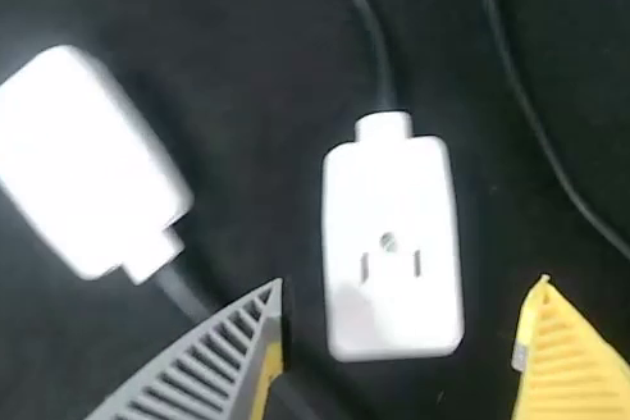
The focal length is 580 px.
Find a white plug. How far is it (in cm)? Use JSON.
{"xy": [388, 209], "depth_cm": 13.7}
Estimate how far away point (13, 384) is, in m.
0.159
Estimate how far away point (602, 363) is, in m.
0.096
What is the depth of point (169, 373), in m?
0.098
